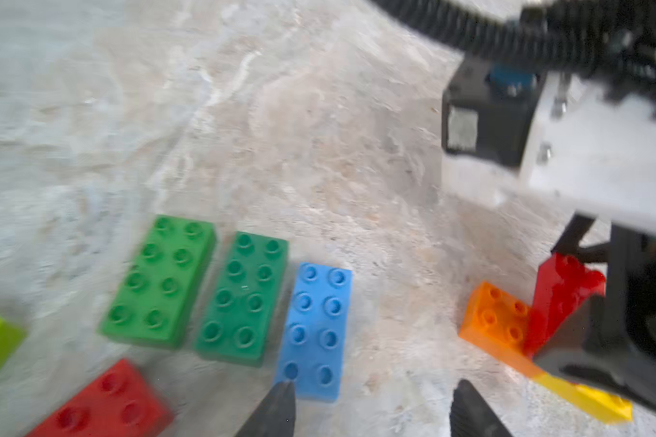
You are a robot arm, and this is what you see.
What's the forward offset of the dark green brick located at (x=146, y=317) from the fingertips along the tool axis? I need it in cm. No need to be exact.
5 cm.
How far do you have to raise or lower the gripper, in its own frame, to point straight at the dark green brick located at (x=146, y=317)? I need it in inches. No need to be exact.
Down by 1 in.
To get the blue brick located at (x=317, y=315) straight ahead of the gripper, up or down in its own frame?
Down.
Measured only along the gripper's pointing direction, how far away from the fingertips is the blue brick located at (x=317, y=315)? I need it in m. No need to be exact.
0.07 m.
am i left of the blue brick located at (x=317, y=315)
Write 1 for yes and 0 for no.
0
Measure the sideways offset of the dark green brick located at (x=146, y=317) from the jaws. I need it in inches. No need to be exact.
Left by 4 in.
